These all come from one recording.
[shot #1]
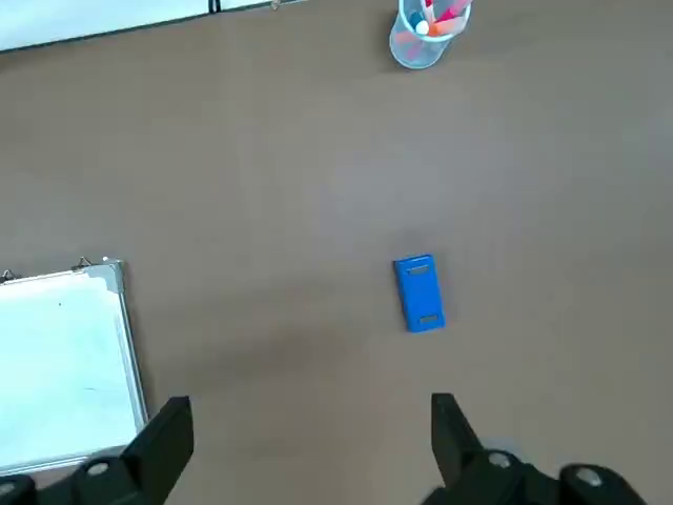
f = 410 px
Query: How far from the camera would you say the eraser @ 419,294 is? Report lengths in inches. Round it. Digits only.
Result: 23
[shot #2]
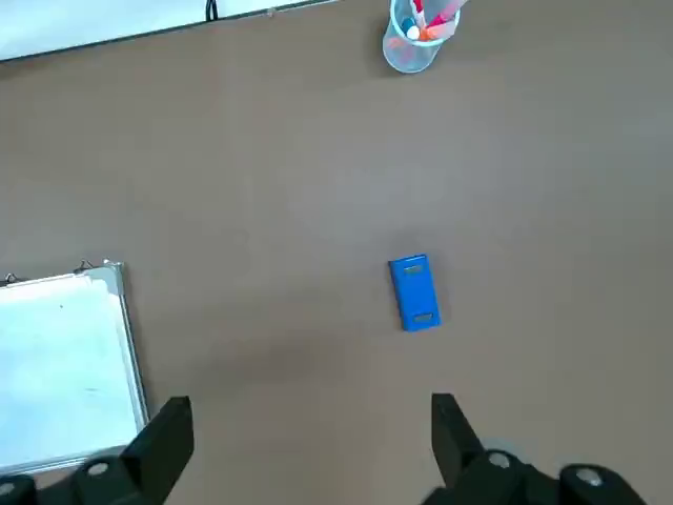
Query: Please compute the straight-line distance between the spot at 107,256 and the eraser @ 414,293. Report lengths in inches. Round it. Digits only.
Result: 19
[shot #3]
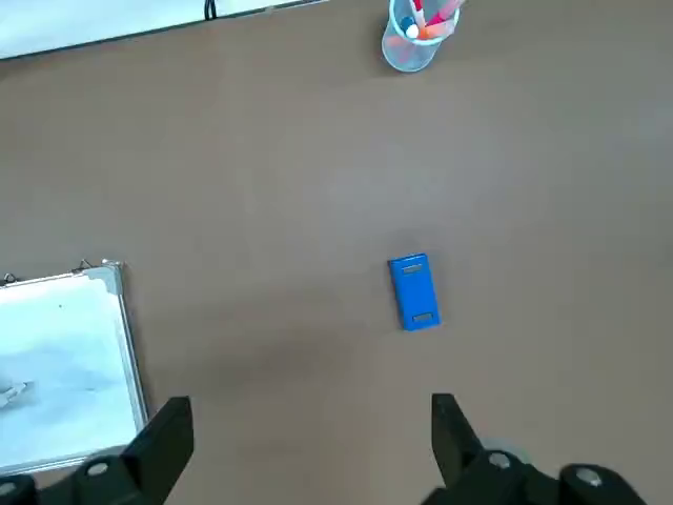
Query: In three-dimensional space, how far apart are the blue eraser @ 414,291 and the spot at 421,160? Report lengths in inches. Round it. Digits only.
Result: 8
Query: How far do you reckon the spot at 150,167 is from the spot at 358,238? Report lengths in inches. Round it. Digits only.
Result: 13
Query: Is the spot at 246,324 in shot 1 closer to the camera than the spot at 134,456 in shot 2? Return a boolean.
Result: False
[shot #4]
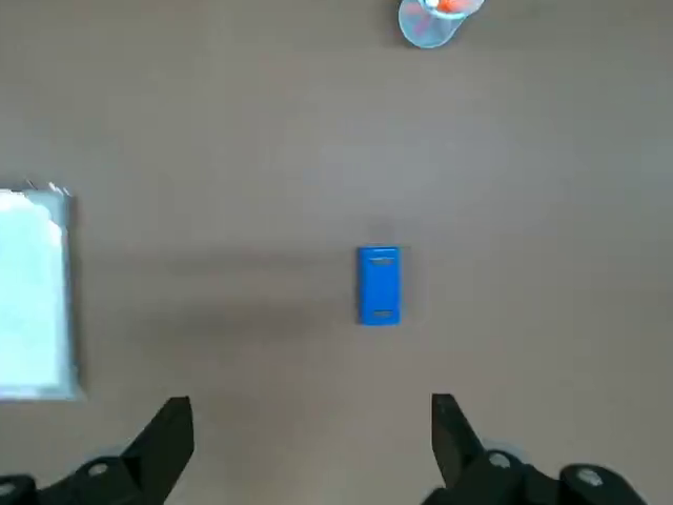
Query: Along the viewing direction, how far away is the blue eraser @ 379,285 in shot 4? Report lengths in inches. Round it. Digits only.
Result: 22
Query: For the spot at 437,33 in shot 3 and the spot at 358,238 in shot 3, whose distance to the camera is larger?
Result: spot at 358,238 in shot 3
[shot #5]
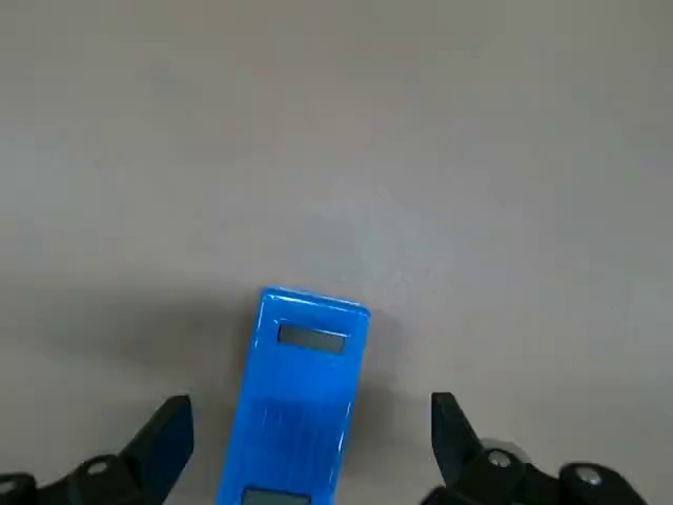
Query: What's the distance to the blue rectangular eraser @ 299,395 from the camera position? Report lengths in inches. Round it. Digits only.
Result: 7
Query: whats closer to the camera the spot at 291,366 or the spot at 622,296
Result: spot at 291,366
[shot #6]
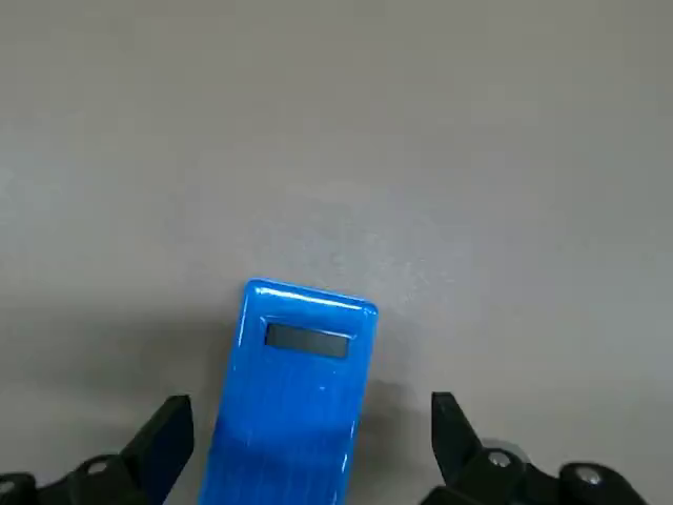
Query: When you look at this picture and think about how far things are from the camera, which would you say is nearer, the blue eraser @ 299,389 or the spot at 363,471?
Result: blue eraser @ 299,389
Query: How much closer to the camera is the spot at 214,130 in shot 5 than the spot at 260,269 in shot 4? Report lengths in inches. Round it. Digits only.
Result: 14
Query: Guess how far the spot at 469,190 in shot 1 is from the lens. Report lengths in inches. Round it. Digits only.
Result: 24
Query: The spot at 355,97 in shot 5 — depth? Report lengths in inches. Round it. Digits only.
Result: 9
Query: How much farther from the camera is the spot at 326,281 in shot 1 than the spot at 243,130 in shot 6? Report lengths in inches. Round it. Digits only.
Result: 17
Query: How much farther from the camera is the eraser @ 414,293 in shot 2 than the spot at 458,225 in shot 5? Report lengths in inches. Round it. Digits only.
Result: 15
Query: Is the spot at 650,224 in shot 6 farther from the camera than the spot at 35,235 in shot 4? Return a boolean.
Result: False
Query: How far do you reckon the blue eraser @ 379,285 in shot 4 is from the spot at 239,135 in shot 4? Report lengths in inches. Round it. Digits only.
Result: 11
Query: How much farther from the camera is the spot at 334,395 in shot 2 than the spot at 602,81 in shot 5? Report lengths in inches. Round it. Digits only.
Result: 16
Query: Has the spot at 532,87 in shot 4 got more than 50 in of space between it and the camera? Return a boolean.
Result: False
